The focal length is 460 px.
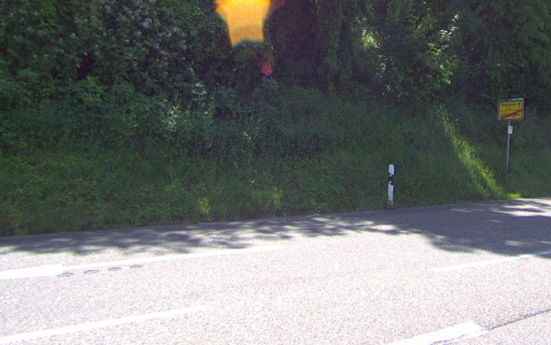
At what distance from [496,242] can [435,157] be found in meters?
7.65

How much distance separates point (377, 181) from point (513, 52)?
10.9 metres

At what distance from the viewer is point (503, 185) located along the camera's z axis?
599 inches

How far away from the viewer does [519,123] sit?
1814cm

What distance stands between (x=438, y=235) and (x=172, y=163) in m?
6.04

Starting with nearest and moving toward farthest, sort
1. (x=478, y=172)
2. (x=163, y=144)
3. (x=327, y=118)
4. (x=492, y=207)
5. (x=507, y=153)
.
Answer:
(x=163, y=144) < (x=492, y=207) < (x=327, y=118) < (x=478, y=172) < (x=507, y=153)

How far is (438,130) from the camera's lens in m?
15.8

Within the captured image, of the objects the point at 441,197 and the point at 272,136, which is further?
the point at 441,197

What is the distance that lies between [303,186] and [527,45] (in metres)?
12.7

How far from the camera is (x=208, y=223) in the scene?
30.5 feet

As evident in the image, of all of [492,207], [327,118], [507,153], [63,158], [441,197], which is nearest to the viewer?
[63,158]

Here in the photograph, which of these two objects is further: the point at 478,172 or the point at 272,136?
the point at 478,172

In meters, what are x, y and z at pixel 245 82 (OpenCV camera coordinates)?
(-0.93, -2.70, 14.22)

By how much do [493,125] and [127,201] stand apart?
1422 cm

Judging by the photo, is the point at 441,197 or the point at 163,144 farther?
the point at 441,197

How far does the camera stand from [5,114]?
30.7 feet

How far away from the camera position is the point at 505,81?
19.3 metres

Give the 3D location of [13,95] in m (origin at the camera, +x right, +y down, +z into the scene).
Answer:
(-5.52, -1.55, 9.53)

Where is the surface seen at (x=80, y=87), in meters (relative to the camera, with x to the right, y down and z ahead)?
(-4.62, -1.94, 10.71)

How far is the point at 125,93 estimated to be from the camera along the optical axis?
38.2 feet

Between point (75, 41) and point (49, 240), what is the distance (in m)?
5.22

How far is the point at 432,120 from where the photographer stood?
1638 centimetres

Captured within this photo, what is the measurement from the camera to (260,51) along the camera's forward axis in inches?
554
